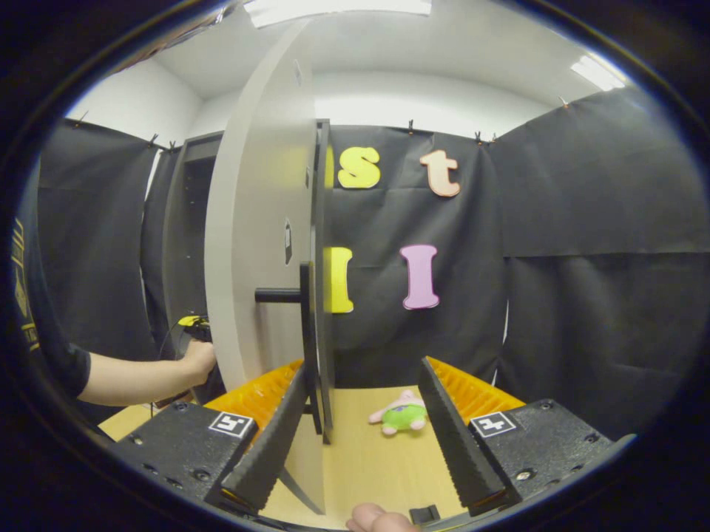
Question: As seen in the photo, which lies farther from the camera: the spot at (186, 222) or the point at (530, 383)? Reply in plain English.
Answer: The point at (530, 383), by depth.

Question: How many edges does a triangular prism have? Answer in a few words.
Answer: Nine edges

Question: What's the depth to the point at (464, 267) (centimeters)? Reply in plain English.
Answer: The depth is 92.0 cm.

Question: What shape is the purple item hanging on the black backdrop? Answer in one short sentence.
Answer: It is shaped like a capital letter I.

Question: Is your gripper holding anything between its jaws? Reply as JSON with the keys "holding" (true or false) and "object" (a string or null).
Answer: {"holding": false, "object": null}

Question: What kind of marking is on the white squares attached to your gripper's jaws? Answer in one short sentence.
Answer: They carry black-and-white fiducial-style tag patterns.

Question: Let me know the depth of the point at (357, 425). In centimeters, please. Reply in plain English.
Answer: Close to 60.0 cm.

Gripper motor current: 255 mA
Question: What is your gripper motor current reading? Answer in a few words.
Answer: 255 mA

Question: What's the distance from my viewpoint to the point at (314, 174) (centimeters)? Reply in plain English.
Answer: About 42.5 cm.

